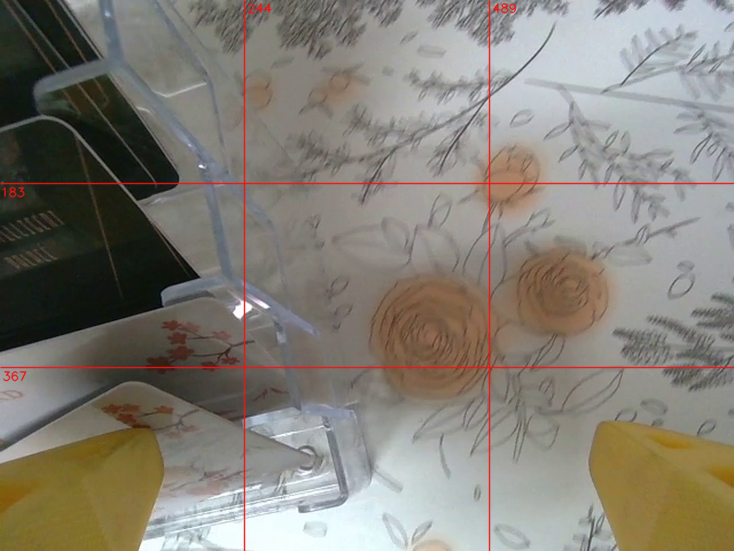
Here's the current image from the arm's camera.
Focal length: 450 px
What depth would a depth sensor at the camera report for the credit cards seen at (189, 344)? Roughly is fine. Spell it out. three inches
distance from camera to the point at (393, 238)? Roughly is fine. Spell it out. six inches
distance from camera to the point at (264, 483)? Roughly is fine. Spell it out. five inches
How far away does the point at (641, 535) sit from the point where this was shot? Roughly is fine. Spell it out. three inches
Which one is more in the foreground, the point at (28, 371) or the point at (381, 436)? the point at (28, 371)
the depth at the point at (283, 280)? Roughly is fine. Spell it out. five inches
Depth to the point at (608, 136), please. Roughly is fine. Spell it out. six inches
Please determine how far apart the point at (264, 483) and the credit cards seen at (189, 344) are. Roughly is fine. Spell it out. three inches
